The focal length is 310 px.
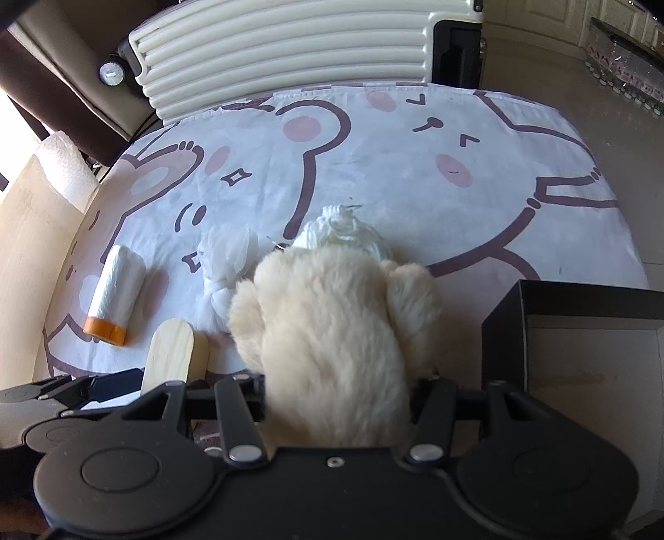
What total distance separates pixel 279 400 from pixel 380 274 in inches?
2.28

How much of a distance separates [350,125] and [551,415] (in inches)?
12.99

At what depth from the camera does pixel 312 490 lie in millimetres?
47

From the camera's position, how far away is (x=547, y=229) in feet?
0.73

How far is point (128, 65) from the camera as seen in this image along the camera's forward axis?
281 mm

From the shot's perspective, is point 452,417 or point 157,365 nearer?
point 452,417

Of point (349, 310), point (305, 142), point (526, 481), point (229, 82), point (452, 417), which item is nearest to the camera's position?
point (526, 481)

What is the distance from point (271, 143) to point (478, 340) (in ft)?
0.96

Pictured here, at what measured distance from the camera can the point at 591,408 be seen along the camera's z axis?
0.15m

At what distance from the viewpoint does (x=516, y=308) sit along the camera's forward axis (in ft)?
0.45

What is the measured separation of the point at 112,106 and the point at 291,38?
0.32 m

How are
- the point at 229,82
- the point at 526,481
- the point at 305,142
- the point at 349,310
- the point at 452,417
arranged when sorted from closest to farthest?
the point at 526,481, the point at 452,417, the point at 349,310, the point at 305,142, the point at 229,82

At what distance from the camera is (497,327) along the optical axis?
164mm

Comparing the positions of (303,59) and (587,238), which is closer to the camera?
(587,238)

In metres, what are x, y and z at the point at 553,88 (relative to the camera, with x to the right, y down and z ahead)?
(0.639, -0.592, 0.603)

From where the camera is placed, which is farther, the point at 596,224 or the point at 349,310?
the point at 596,224

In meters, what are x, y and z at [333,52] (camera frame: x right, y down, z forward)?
(-0.006, -0.293, 0.303)

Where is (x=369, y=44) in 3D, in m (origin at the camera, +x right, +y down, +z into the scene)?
(0.038, -0.297, 0.289)

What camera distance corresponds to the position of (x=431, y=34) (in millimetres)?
264

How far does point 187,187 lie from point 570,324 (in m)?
0.40

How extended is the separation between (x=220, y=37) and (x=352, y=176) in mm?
265

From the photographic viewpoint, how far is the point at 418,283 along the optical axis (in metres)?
0.11

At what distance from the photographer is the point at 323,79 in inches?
13.46
